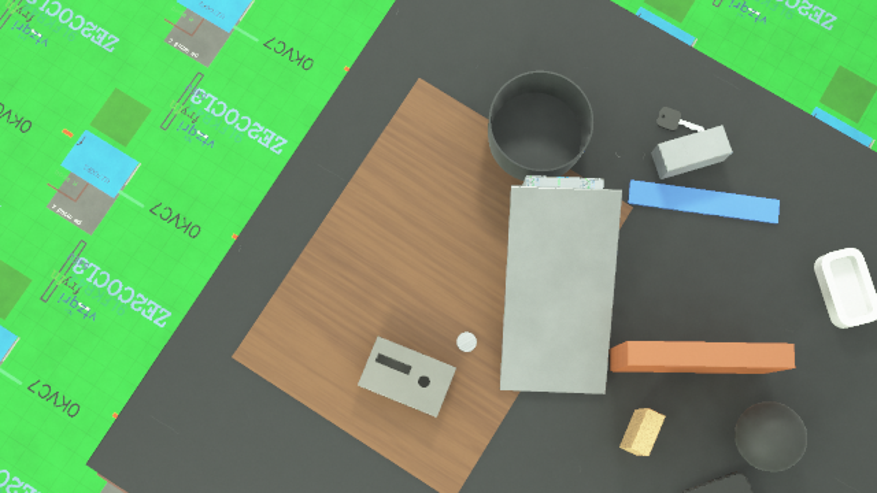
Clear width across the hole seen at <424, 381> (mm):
12
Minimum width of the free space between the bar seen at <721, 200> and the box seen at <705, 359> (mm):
134
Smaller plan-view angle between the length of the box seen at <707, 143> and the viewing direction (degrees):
71
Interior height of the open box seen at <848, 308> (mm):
13
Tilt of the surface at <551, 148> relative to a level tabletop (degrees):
0
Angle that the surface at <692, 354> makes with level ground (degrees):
0
